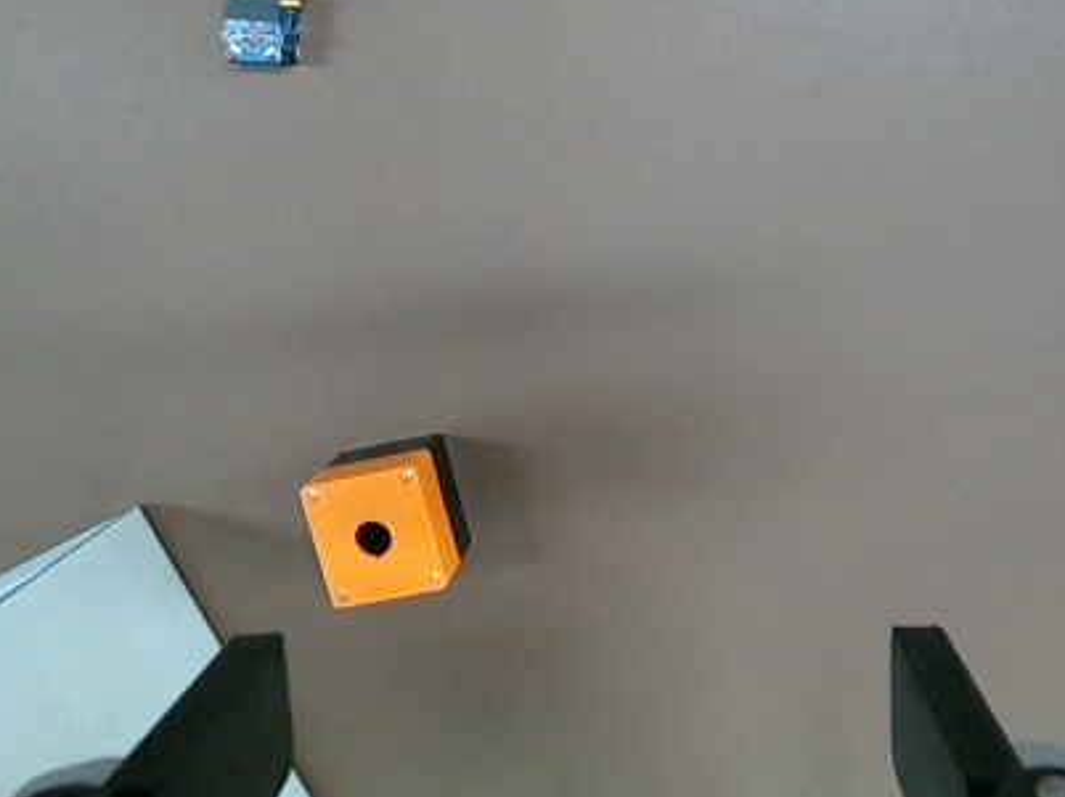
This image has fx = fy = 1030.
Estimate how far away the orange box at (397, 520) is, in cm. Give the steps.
True span ~ 8.9 cm
Edges: (314, 542), (460, 504)
Apparent span = sqrt((460 - 314)**2 + (542 - 504)**2) = 151 px
Depth = focal length * true span / apparent span = 1030 * 8.9 / 151 = 60.7 cm
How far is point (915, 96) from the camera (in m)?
0.60
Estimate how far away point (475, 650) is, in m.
0.68
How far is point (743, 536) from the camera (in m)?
0.66
